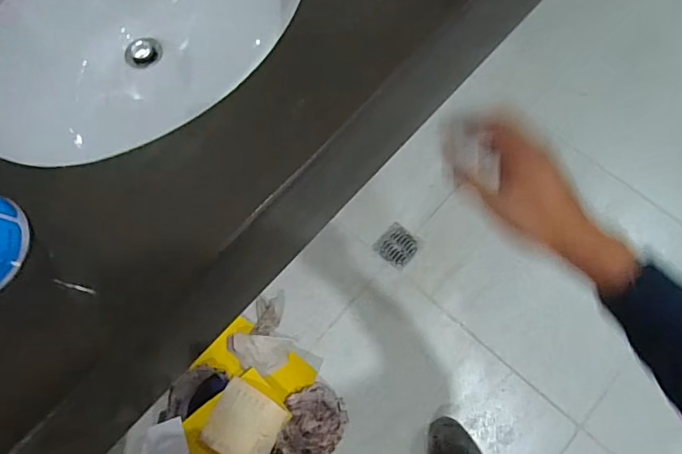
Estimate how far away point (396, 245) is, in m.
1.298
